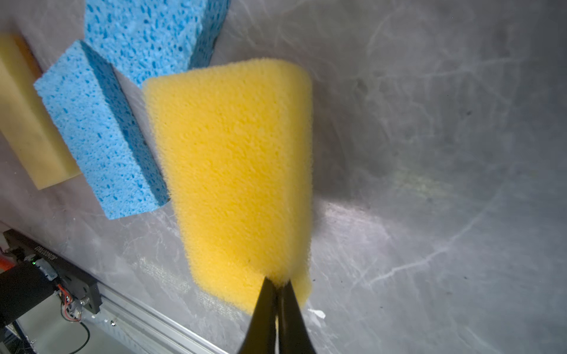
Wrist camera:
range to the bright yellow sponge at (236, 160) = 8 centimetres
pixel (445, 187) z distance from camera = 10 centimetres
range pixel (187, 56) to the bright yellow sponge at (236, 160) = 7 centimetres
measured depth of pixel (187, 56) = 11 centimetres
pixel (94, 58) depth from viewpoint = 14 centimetres
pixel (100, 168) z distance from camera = 17 centimetres
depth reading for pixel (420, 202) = 11 centimetres
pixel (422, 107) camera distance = 9 centimetres
